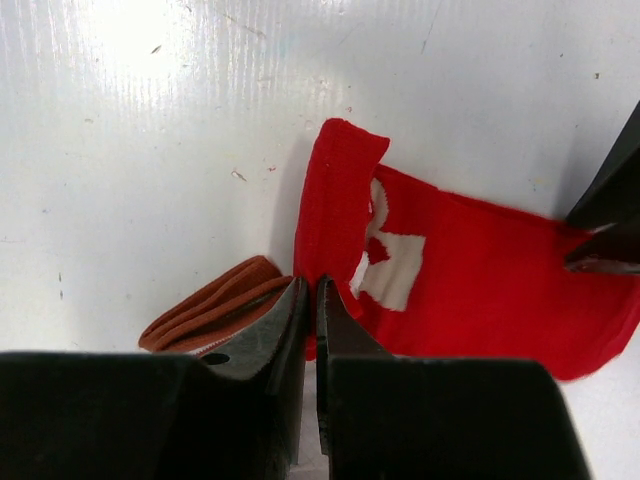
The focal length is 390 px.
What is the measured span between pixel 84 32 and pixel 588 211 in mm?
233

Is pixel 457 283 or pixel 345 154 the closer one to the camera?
pixel 345 154

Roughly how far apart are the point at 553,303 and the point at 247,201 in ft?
0.551

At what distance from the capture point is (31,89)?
5.93 inches

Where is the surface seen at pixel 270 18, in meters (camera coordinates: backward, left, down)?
(-0.160, 0.024, -0.090)

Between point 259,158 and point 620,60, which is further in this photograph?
point 620,60

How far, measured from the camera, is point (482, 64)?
0.180 m

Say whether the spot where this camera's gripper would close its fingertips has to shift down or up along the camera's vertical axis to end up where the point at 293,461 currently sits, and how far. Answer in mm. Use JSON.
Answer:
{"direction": "down", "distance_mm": 38}

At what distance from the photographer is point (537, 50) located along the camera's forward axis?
0.183 metres

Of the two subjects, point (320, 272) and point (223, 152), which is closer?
point (320, 272)

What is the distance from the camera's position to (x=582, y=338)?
217 millimetres

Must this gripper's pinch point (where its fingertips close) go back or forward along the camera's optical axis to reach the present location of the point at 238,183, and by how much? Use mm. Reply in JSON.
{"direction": "forward", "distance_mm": 24}

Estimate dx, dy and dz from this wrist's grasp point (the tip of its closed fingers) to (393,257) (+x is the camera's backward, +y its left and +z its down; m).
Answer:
(-0.037, -0.036, -0.009)

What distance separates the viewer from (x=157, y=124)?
16.1cm

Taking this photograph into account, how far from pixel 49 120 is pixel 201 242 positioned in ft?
0.249

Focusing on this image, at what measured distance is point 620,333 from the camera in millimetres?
219

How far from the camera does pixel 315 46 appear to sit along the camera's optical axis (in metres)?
0.165

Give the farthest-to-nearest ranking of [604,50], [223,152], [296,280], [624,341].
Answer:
[624,341], [604,50], [223,152], [296,280]

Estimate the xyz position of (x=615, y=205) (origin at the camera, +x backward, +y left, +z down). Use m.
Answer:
(-0.179, -0.132, -0.015)

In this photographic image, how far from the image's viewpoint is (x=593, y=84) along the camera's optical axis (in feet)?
0.632

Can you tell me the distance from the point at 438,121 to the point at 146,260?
14.7 centimetres

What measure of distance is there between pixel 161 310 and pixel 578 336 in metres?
0.220

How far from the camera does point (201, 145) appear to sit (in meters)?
0.166

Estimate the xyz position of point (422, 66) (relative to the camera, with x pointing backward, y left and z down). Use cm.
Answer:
(-17.6, -4.2, -7.7)

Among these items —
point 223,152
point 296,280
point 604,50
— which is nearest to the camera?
point 296,280

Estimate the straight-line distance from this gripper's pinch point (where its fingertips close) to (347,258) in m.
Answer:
0.017

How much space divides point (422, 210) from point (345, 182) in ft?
0.174
